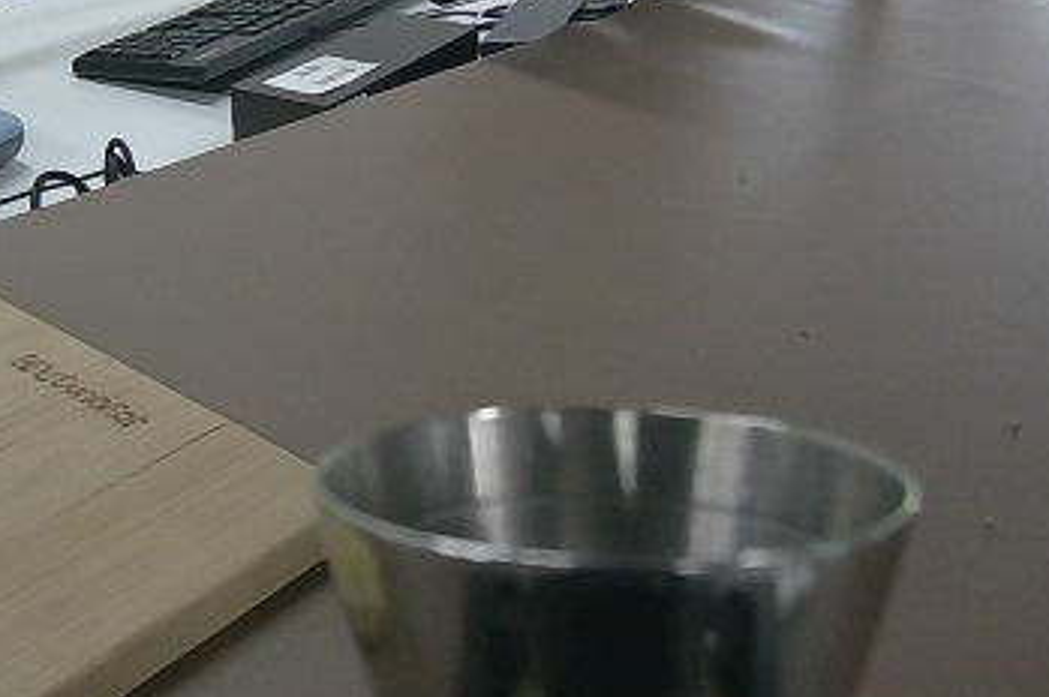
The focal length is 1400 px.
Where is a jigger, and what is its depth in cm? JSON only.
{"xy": [611, 611], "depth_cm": 13.0}
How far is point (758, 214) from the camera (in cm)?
71.1
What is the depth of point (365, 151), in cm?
77.6
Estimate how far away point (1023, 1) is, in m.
1.116
